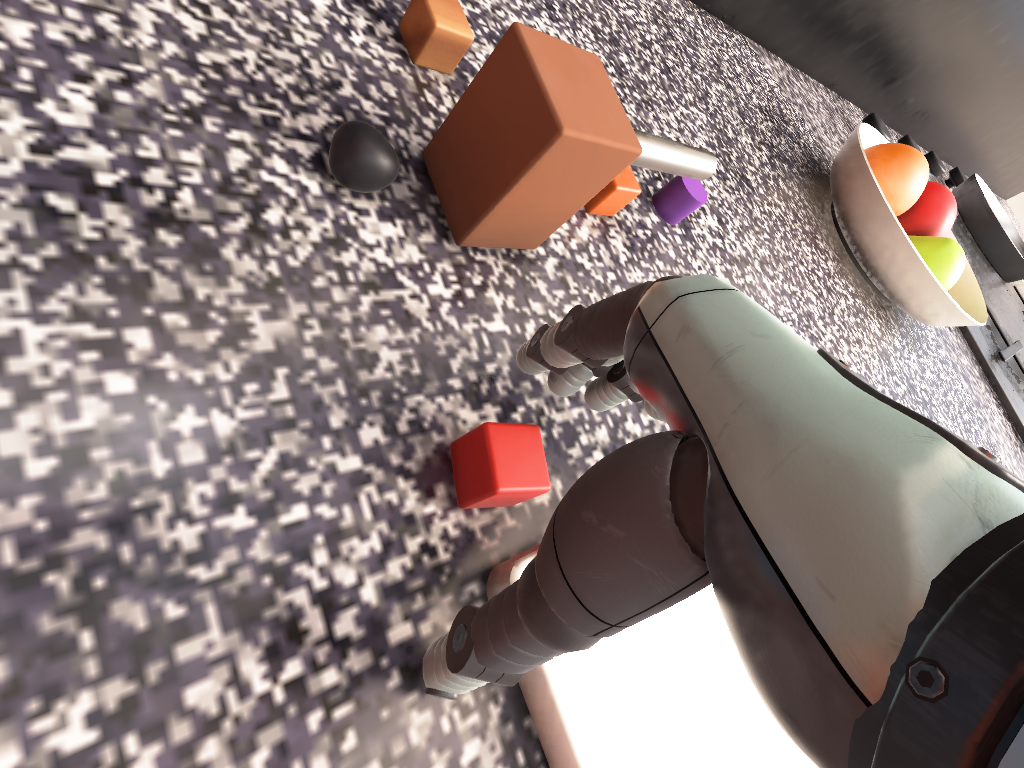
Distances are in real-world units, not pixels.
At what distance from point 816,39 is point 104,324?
0.95m

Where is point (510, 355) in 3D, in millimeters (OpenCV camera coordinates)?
(-1, -12, 242)

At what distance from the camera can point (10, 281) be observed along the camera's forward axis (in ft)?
0.47

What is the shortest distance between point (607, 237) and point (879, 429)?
0.876 feet

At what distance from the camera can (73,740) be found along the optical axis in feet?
0.39

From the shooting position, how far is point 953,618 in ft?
0.18

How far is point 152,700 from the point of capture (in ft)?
0.42

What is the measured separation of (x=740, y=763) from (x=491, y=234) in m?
0.24

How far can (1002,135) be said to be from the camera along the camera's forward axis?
148.1cm

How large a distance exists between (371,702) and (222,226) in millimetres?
156

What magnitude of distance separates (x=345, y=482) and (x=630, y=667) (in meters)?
0.13

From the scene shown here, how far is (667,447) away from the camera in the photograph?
0.325 feet

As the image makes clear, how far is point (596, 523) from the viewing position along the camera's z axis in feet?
0.33

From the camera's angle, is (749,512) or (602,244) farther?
(602,244)

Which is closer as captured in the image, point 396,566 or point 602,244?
point 396,566

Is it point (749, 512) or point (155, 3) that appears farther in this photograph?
point (155, 3)

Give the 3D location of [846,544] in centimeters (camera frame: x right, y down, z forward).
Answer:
(4.1, 2.0, 6.8)

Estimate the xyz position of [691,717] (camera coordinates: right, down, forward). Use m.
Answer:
(0.071, 0.132, 0.221)

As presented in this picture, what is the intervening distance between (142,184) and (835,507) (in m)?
0.20

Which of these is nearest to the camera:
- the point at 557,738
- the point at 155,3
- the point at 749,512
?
the point at 749,512

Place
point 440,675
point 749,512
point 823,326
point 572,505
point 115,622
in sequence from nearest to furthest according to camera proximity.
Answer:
1. point 749,512
2. point 572,505
3. point 115,622
4. point 440,675
5. point 823,326

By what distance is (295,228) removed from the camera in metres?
0.20

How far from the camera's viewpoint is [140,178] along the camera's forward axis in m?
0.17
